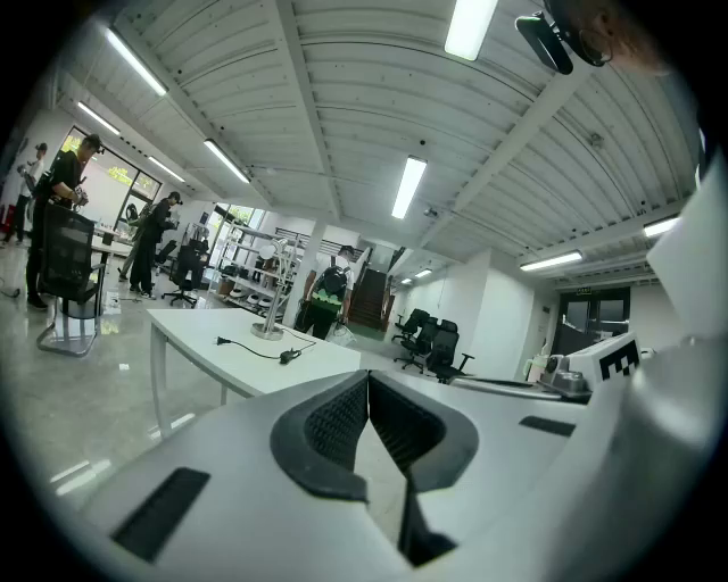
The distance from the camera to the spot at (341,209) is 3.551 m.
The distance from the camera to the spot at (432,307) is 4.602 m.
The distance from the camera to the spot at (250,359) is 0.449 m.
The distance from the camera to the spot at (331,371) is 0.584 m.
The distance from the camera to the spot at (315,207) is 3.699 m.
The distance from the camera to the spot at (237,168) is 2.044 m.
